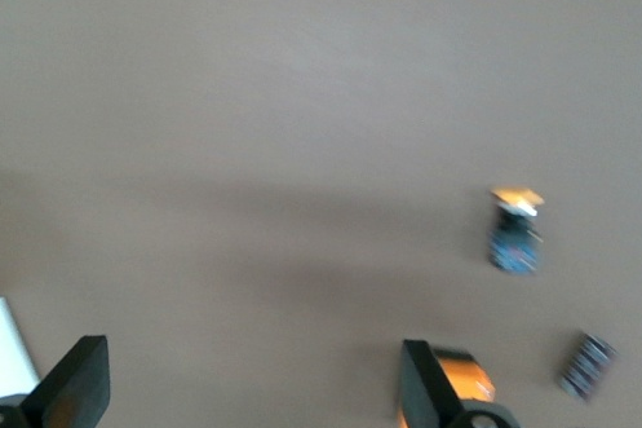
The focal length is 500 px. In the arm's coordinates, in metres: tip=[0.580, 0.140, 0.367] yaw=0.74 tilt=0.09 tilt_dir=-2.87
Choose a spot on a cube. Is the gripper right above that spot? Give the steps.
Cube: at (469, 378)
Where the gripper would land: (306, 199)
Gap right in the picture ≈ 0.157 m
Gap up in the picture ≈ -0.166 m
Picture right, in the arm's axes = (cos(yaw), sin(yaw)) = (cos(0.74), sin(0.74)) = (0.738, 0.674)
Picture up, in the arm's axes = (-sin(yaw), cos(yaw)) = (-0.674, 0.738)
Move = gap right · picture right + gap up · picture up = 0.157 · (0.738, 0.674) + (-0.166) · (-0.674, 0.738) = (0.228, -0.017) m
Goal = tip + move = (0.580, 0.140) + (0.228, -0.017) = (0.808, 0.123) m
Length of the move = √(0.228² + (-0.017)²) = 0.229 m
Lined up (within 0.02 m)? 0.229 ≥ 0.02, so no
